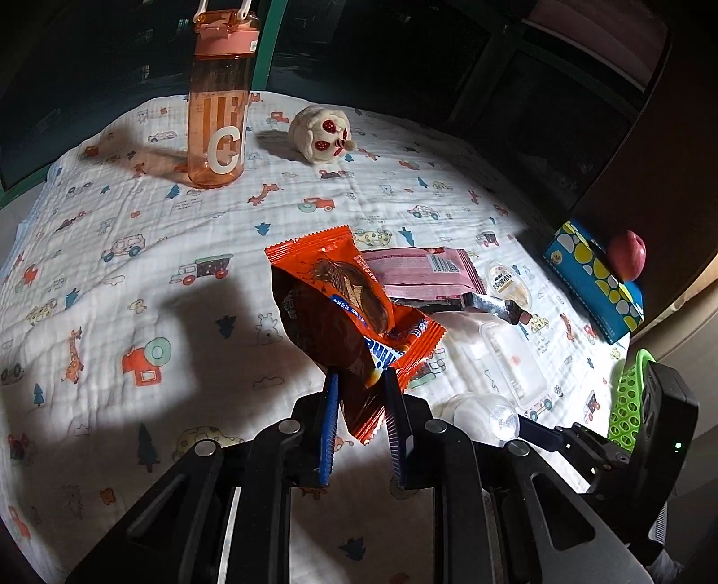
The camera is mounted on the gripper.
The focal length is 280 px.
Estimate depth: the orange snack wrapper @ (341, 304). (in millimetres) Number only.
=> 121
What's the z-distance of the point at (248, 210) from the camera in millimetres? Number only.
=> 268
Estimate the camera's range to the blue tissue box @ (592, 283). (in millimetres) Number only.
=> 337
Judge whether the point at (219, 287) lies more than 500 millimetres away from the camera.
=> No.
